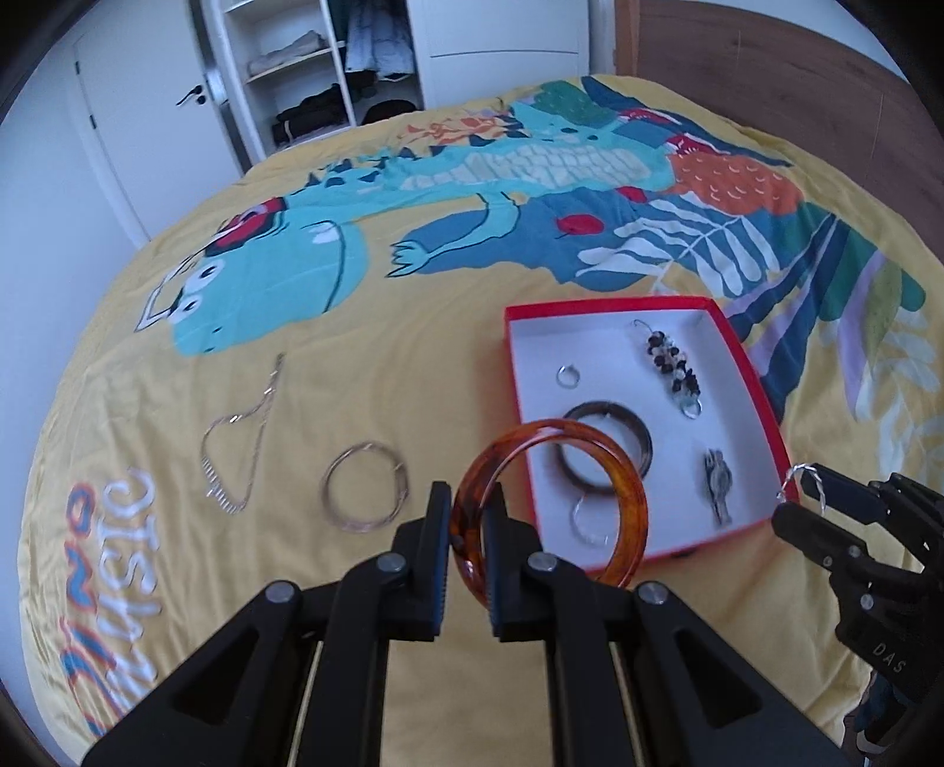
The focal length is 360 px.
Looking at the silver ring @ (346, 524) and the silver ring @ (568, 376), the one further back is the silver ring @ (568, 376).
